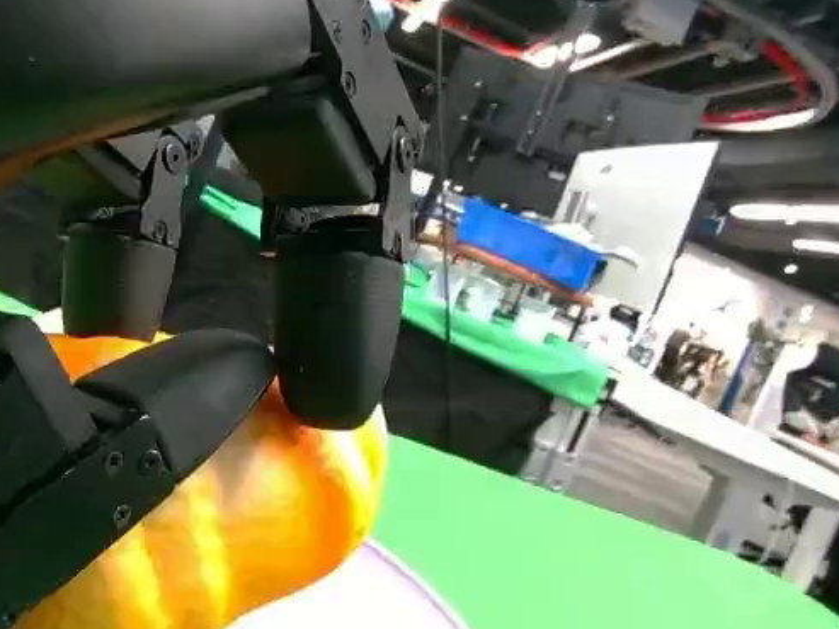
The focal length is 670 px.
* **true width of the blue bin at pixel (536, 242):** 7.4 cm
